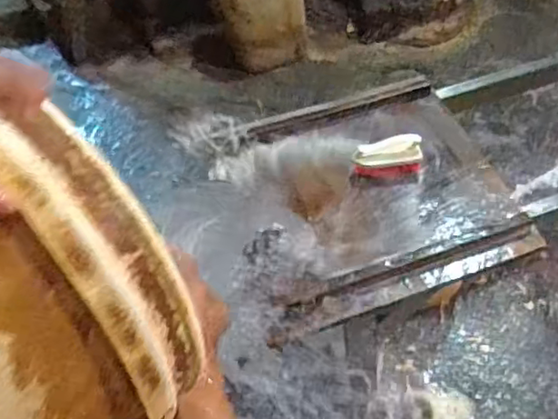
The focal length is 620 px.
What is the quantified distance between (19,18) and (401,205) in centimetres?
194.7

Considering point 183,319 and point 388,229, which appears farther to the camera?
point 388,229

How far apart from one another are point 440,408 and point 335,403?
328 mm

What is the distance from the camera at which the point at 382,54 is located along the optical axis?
228.3cm

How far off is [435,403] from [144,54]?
5.398 ft

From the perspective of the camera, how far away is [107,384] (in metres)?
0.348

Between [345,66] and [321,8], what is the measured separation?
446 mm

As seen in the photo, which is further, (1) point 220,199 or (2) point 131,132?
(2) point 131,132

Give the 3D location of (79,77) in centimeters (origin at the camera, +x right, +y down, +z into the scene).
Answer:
(-71.4, -48.0, 237.2)

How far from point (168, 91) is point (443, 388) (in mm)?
1382

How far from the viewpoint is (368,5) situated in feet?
7.582

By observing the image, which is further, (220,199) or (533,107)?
(533,107)

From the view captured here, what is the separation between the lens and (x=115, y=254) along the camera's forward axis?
1.092 feet

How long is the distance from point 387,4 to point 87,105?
113.9 centimetres

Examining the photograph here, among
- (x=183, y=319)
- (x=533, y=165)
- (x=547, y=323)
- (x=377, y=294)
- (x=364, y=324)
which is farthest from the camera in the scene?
(x=533, y=165)

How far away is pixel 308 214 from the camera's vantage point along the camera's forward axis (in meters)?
1.144

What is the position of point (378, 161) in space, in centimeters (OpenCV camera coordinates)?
(18.8, -8.9, 114.7)

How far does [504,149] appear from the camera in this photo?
202.4cm

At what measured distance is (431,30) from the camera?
2.326 metres

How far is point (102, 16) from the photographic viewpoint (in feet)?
7.820

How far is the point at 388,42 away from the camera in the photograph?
227.0cm

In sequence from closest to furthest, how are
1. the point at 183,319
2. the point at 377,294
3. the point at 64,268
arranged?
the point at 64,268
the point at 183,319
the point at 377,294

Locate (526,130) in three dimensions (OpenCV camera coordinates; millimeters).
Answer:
(836, -266, 2015)
